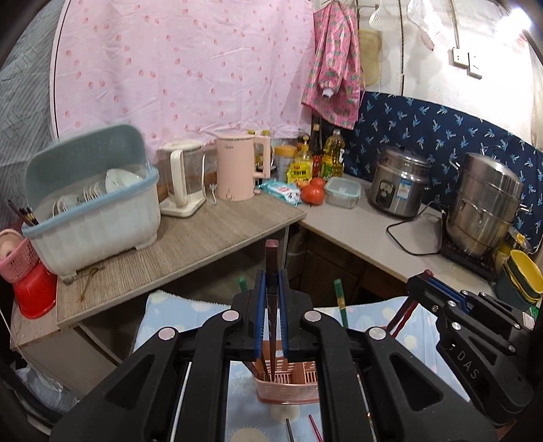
Q: Which of these two is further from the camera: the rice cooker, the pink slotted utensil basket?
A: The rice cooker is farther.
Q: The pink kettle width? Answer in centimeters.
A: About 18.8 centimetres across.
Q: What distance separates the blue dish rack from the camera? Answer in centimeters.
A: Approximately 32.2 centimetres.
Q: depth from camera for the wood-grain counter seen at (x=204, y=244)
Answer in centimeters.
A: That's 52.6 centimetres.
